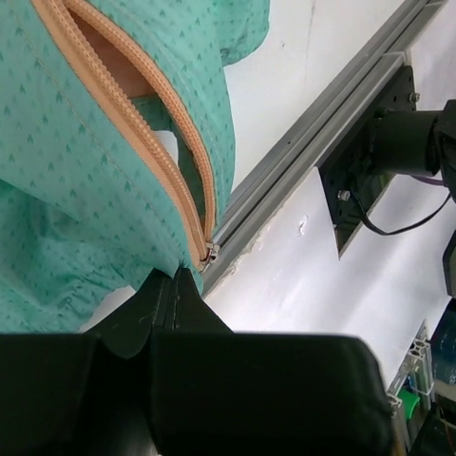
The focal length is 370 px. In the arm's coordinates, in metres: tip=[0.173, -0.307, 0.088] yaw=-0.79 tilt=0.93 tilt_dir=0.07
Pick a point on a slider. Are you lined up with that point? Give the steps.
Slider: pixel (210, 253)
Going straight down, the gripper lands at: (87, 237)
Gap right in the picture ≈ 0.011 m
Gap up in the picture ≈ 0.009 m (measured parallel to the ground, though from here the point appears below the landing spot)
Picture right, in the arm's axes = (cos(yaw), sin(yaw)) = (cos(-0.79), sin(-0.79)) = (0.704, -0.710)
Picture up, in the arm's axes = (-sin(yaw), cos(yaw)) = (0.710, 0.704)
Move = gap right × picture right + gap up × picture up = 0.011 × (0.704, -0.710) + 0.009 × (0.710, 0.704) = (0.014, -0.001) m
Target = tip + move = (0.173, -0.307) + (0.014, -0.001) = (0.187, -0.308) m
Length of the move = √(0.014² + (-0.001)²) = 0.014 m
Lined up (within 0.02 m)? 0.014 < 0.02, so yes
